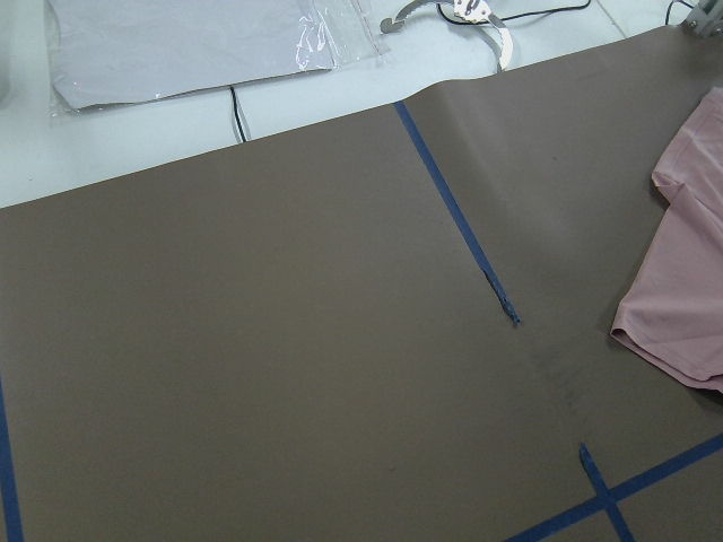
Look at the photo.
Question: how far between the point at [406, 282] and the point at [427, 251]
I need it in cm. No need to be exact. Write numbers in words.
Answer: Four centimetres

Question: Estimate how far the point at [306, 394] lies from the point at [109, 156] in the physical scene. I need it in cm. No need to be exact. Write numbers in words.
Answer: Thirty-nine centimetres

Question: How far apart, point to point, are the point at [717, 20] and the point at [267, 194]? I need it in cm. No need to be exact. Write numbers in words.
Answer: Fifty-three centimetres

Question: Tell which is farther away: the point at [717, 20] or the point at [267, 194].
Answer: The point at [717, 20]

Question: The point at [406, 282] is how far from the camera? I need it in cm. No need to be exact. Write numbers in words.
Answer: Forty-six centimetres

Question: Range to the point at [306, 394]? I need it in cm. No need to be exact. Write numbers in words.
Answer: Forty-one centimetres

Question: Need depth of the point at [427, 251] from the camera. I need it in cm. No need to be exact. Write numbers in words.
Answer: Forty-seven centimetres

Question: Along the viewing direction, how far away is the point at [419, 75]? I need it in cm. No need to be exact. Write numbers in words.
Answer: Sixty-nine centimetres

